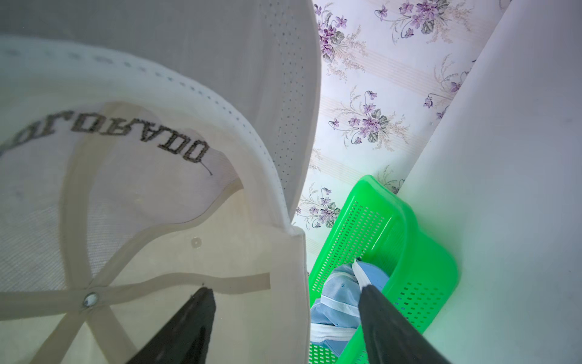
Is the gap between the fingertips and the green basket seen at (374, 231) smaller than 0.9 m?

Yes

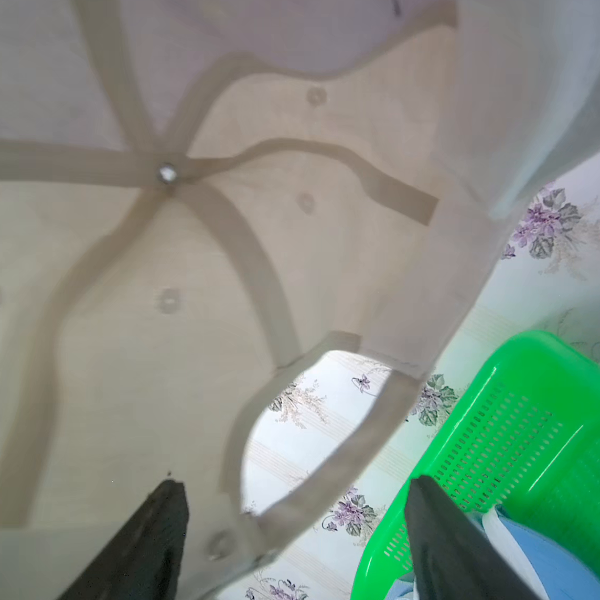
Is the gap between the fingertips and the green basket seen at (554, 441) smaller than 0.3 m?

No

